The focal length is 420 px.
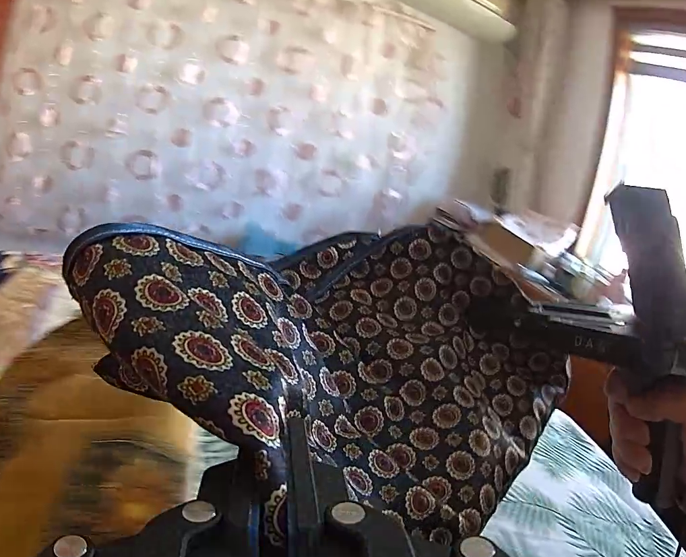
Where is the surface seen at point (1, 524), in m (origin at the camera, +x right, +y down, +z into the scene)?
(-0.176, 0.126, 0.133)

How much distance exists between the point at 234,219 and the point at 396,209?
879 millimetres

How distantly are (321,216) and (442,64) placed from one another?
113.1 cm

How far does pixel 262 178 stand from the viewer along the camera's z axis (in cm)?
197.9

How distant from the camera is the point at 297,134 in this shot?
1.963m

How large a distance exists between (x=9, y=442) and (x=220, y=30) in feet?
6.419

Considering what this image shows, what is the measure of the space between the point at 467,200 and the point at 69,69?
225.5cm

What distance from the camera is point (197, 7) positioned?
1.557 meters

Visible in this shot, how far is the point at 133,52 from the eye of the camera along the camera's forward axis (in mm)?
1523

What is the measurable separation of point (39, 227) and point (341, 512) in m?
2.131

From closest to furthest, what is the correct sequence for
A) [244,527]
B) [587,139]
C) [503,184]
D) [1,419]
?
[244,527] → [1,419] → [587,139] → [503,184]

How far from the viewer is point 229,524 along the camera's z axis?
0.073 meters

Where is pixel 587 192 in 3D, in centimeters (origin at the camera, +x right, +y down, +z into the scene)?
(126.7, -46.8, 184.6)

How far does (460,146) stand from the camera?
2.293 meters

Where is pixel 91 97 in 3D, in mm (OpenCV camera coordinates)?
(-1089, -873, 1522)

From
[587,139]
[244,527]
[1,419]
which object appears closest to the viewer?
[244,527]

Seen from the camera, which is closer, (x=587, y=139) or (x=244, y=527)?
(x=244, y=527)

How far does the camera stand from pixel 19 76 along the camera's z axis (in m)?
1.338

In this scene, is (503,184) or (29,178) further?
(503,184)

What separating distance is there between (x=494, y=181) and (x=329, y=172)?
1.055 meters

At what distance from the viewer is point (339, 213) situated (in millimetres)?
2179

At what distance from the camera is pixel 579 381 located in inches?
55.94

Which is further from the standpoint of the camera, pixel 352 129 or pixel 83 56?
pixel 352 129
